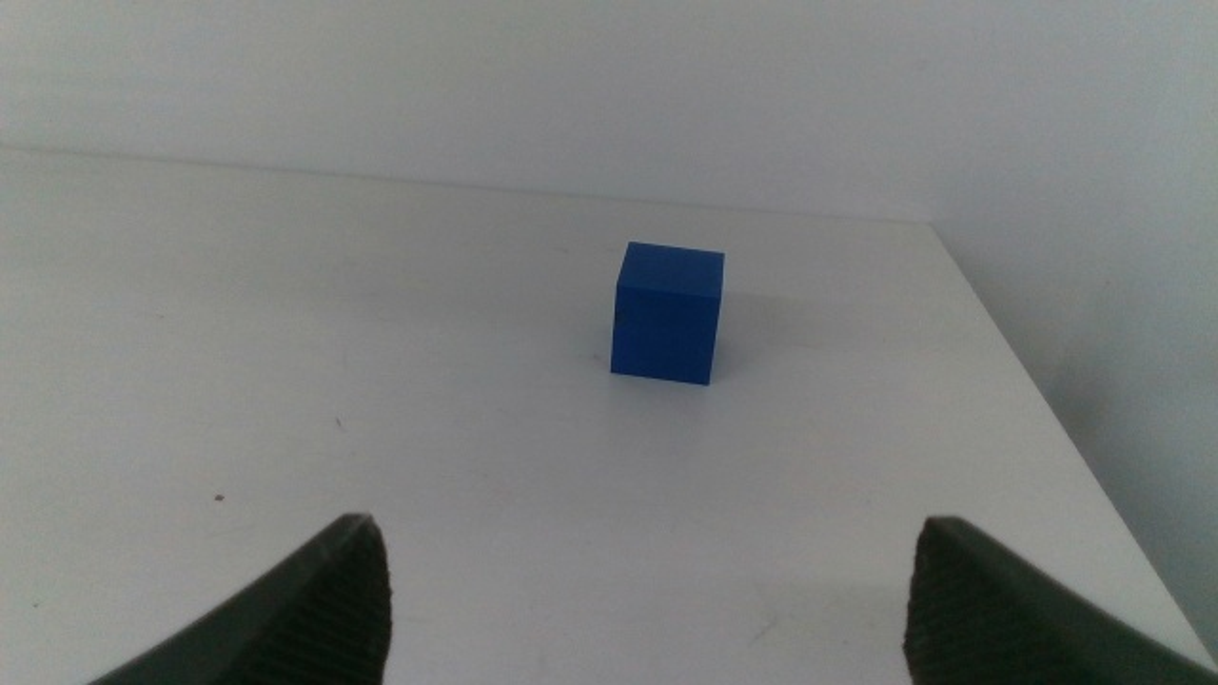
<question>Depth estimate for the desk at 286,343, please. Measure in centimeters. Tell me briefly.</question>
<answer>Maybe 44.3 cm.</answer>
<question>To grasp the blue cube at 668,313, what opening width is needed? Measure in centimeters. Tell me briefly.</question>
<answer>I'd put it at 5.1 cm.</answer>
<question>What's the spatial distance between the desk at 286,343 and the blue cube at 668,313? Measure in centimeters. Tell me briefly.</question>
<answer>Around 19.7 cm, point to point.</answer>
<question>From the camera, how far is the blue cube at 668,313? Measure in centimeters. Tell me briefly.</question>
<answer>The depth is 42.1 cm.</answer>
